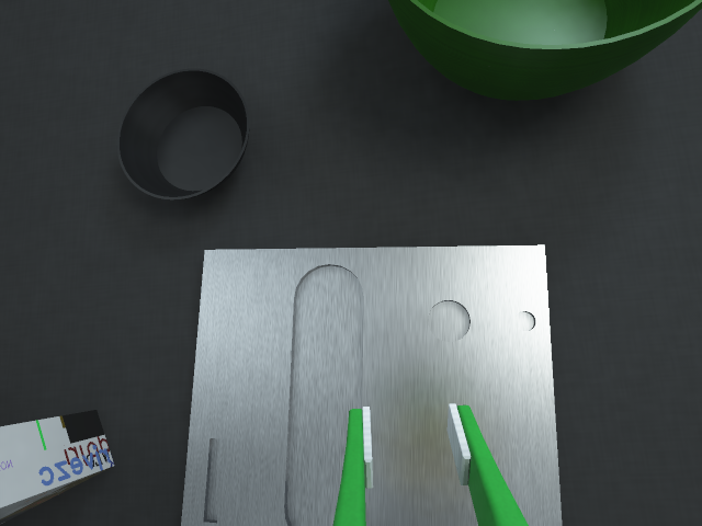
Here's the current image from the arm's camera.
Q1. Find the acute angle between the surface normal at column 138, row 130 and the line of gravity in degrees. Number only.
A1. 61

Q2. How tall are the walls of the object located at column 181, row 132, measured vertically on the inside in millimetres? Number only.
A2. 23

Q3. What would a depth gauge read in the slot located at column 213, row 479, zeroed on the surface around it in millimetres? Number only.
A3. 4

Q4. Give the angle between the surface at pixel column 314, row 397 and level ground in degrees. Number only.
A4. 0

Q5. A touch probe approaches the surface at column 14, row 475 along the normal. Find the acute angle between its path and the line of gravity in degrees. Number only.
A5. 90

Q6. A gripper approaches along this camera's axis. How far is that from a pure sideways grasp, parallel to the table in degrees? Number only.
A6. 76

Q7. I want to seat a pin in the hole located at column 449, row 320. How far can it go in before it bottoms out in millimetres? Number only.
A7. 5

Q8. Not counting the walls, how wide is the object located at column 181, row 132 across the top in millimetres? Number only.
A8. 88

